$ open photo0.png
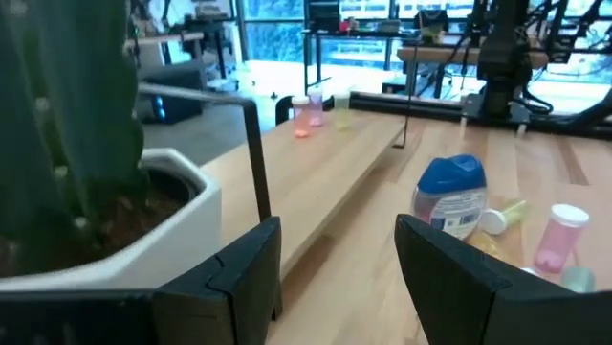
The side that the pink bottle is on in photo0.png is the right.
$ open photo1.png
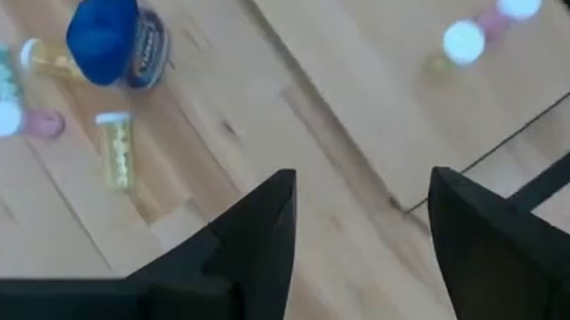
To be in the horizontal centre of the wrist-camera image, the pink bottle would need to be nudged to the right.
